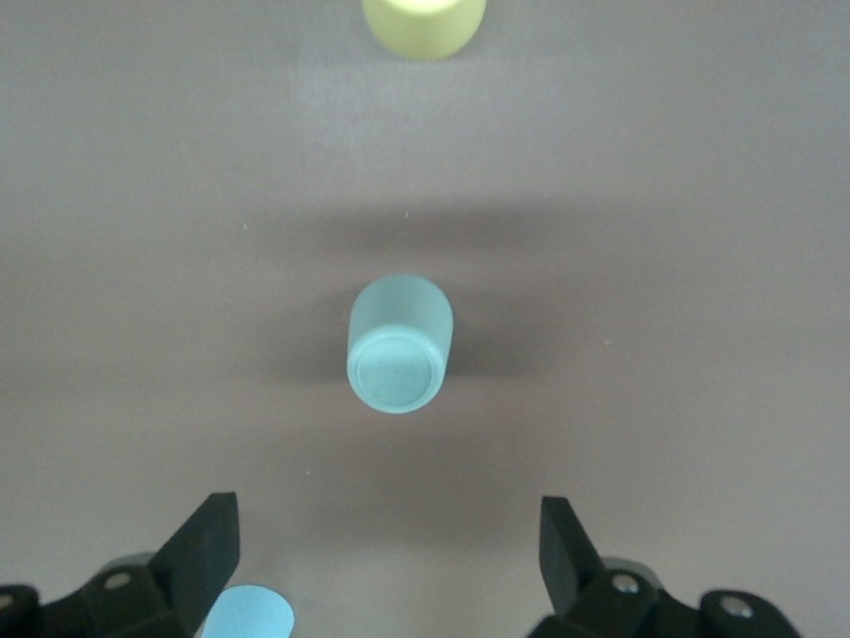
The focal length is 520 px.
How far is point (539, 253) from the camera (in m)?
0.355
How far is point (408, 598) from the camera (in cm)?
45.9
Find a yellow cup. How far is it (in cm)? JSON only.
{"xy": [420, 29], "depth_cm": 26.2}
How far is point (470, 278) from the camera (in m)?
0.361
